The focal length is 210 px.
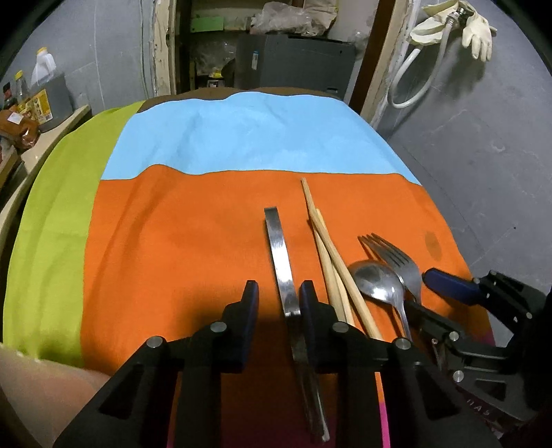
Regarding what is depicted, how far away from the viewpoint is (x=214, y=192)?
156 millimetres

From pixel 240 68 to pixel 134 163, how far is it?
1.190m

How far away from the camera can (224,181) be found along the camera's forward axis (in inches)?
6.47

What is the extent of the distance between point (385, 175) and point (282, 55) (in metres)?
0.852

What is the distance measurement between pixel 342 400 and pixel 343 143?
0.777ft

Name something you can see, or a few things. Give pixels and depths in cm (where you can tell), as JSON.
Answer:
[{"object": "striped cloth", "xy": [172, 248], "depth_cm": 12.4}, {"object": "blue band", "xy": [248, 137]}, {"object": "white utensil holder", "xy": [35, 389]}, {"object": "steel peeler", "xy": [280, 248], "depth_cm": 13.1}, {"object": "spoon", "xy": [375, 279], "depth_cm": 12.7}, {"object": "fork", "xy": [396, 258], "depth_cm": 13.8}]

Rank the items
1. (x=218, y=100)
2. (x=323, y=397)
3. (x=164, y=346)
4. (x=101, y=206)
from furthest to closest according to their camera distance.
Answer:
(x=218, y=100) → (x=101, y=206) → (x=323, y=397) → (x=164, y=346)

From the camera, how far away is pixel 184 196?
0.484ft

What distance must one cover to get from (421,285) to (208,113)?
269 mm

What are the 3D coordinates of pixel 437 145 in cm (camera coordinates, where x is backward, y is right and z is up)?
(-52.8, 55.2, 30.1)

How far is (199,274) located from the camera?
0.395ft

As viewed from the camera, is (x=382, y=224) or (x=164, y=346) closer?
(x=164, y=346)

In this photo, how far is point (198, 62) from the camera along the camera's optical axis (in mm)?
1169

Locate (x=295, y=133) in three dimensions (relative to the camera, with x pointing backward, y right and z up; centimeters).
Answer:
(-21.5, 2.0, 10.9)

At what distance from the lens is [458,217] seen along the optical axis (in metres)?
0.508

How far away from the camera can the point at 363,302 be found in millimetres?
117

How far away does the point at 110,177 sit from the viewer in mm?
140

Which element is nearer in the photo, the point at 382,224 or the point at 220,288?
the point at 220,288
